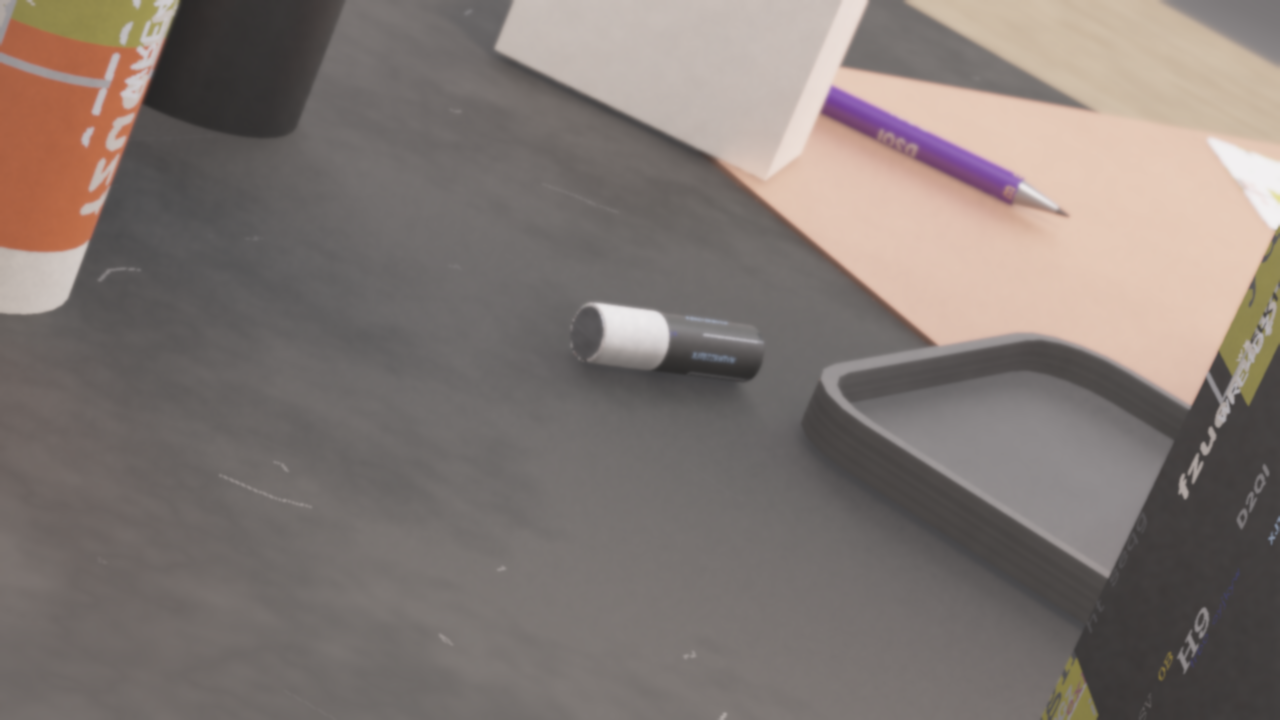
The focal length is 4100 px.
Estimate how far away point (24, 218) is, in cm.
86.6
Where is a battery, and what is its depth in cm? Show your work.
Pixel: (666, 343)
Opposite edges: (663, 371), (671, 314)
Size in the image = sqrt((671 - 663)^2 + (371 - 314)^2) = 58 px
Real size: about 1.4 cm
Distance from the camera = focal length * real size / size in the image = 4100 * 1.4 / 58 = 99.0 cm
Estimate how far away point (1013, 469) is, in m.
1.021
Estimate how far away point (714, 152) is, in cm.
117.3
